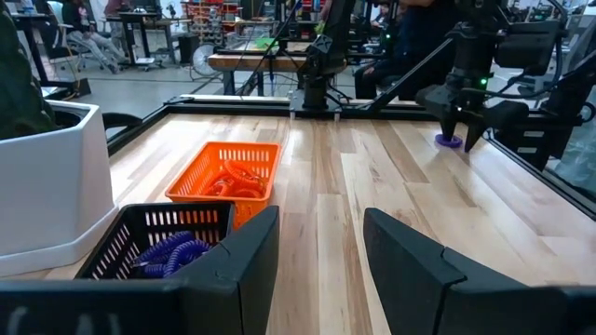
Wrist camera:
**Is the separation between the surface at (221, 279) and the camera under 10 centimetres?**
yep

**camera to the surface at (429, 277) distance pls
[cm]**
6.5 centimetres

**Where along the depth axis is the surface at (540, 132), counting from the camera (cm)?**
71.6 centimetres

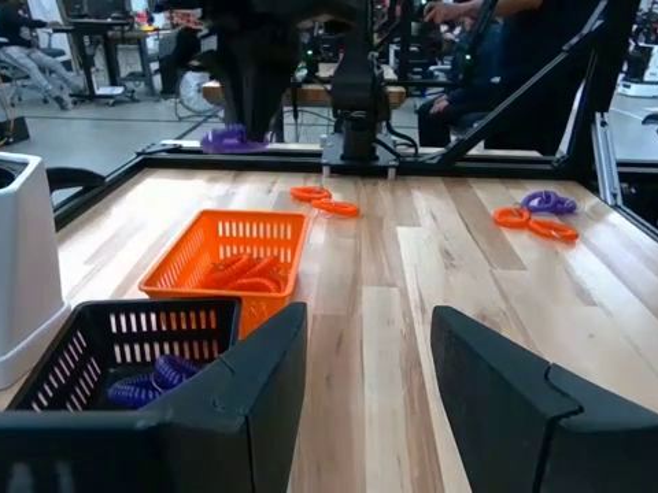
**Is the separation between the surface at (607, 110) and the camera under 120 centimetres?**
yep

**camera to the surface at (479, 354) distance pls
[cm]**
8.0 centimetres

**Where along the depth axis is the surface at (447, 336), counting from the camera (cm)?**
9.5 centimetres

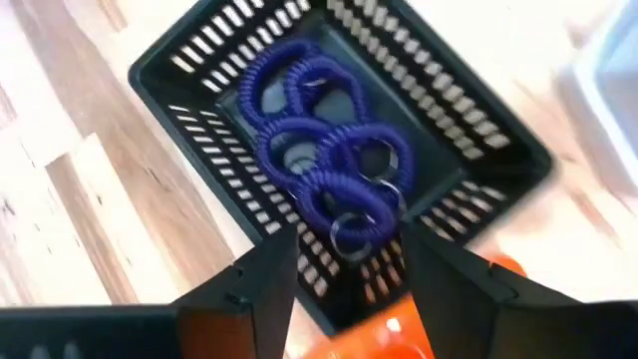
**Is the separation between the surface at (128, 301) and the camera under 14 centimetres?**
nope

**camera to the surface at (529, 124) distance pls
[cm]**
17.0 centimetres

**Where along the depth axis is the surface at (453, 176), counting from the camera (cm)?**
17.2 centimetres

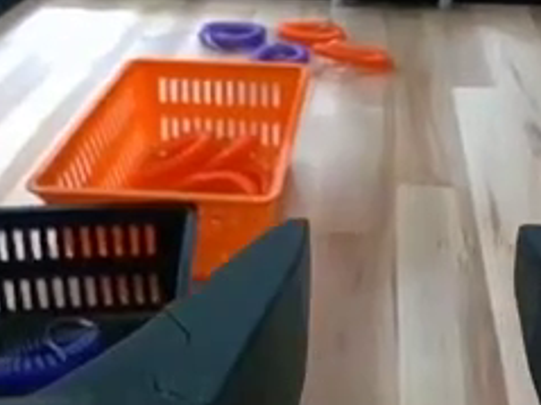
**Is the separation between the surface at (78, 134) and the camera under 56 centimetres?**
yep

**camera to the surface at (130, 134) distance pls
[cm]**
44.1 centimetres

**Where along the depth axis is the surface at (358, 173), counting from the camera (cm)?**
44.0 centimetres

